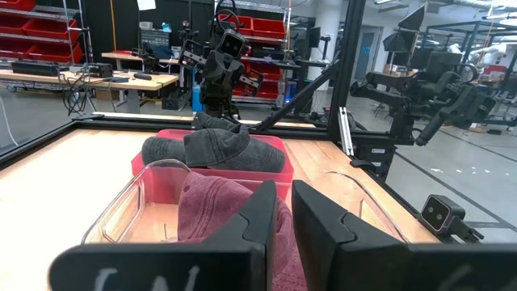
Depth of the grey cap seen at 215,149 from the viewer? Answer in cm. Reply in plain English.
It's roughly 41.9 cm from the lens.

Depth of the maroon cap seen at 216,212 from the viewer? Answer in cm. Reply in plain English.
It's roughly 26.6 cm from the lens.

Which direction and how far sideways to align the fingertips with the grey cap seen at 215,149? Answer in cm. Reply in plain English.
Just about 8.4 cm left.

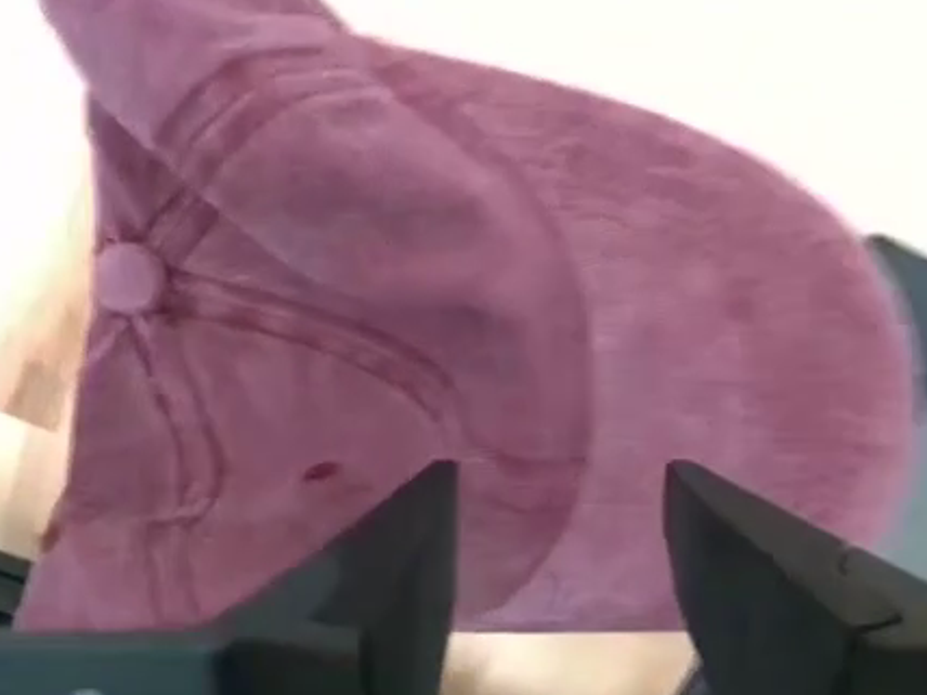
Depth of the maroon hat from the viewer? Answer in cm. Reply in plain English.
It's roughly 15.9 cm from the lens.

Which direction and how far sideways to align the fingertips with the maroon hat? Answer in cm. Reply in plain English.
Just about 2.2 cm left.

